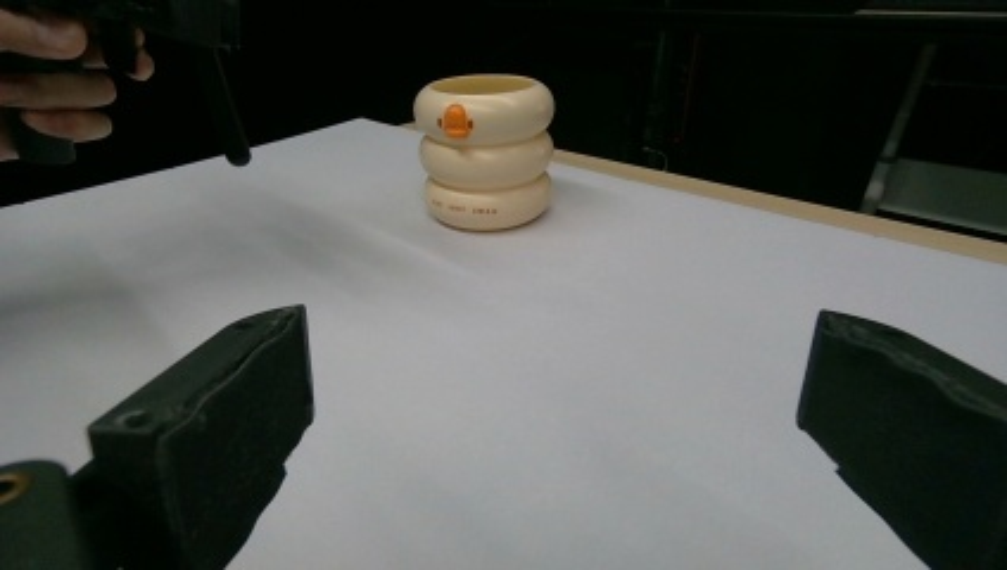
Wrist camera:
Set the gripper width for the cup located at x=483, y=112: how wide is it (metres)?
0.098 m

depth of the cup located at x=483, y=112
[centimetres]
34.1 cm

